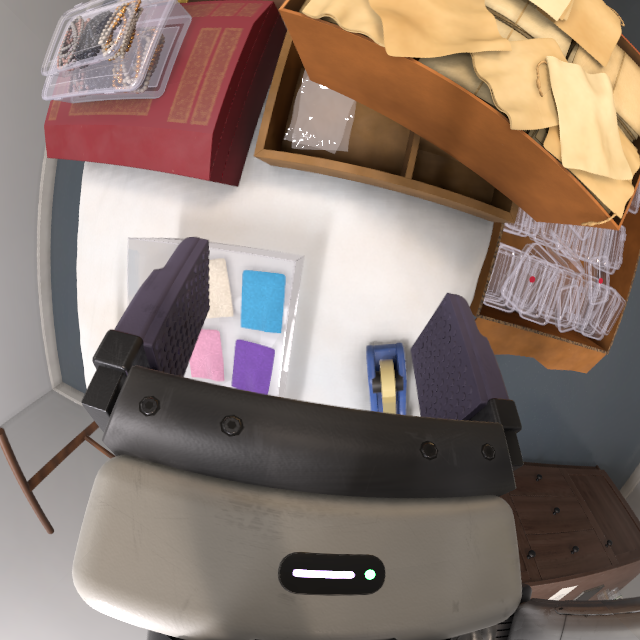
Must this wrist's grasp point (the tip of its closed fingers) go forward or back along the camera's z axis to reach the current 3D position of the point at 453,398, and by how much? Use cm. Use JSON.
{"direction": "back", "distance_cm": 2.7}

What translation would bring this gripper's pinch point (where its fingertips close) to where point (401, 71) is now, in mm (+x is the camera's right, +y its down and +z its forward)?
(64, -189, 65)

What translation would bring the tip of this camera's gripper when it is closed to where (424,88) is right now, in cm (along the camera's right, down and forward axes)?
(8.4, -18.0, 7.4)

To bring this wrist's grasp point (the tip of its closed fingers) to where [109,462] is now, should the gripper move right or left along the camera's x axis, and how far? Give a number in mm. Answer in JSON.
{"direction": "left", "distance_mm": 42}

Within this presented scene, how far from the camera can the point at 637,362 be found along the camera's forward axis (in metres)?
1.141

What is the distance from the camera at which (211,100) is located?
29.9cm

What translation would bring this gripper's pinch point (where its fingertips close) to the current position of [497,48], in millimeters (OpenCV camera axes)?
(129, -191, 19)

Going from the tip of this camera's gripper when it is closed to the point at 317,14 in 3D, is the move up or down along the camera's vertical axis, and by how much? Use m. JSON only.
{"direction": "up", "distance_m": 0.221}

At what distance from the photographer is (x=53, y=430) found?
1309 millimetres

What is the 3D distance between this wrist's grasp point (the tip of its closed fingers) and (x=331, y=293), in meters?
0.352

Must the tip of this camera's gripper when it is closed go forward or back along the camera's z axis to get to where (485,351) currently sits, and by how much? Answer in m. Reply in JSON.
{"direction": "back", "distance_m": 0.028}

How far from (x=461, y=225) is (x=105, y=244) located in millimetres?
618

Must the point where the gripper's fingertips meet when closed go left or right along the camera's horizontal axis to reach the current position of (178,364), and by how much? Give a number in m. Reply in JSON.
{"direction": "left", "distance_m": 0.049}

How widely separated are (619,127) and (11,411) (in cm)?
246.8

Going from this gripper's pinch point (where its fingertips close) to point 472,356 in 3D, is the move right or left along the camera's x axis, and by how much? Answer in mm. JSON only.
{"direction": "right", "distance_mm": 51}

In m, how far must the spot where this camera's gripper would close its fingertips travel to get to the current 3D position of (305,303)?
0.362

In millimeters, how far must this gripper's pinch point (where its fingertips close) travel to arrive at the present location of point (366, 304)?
355

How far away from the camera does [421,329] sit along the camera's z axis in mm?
479

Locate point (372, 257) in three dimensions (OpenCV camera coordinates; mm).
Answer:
(76, -91, 457)

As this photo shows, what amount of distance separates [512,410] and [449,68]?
24.2cm
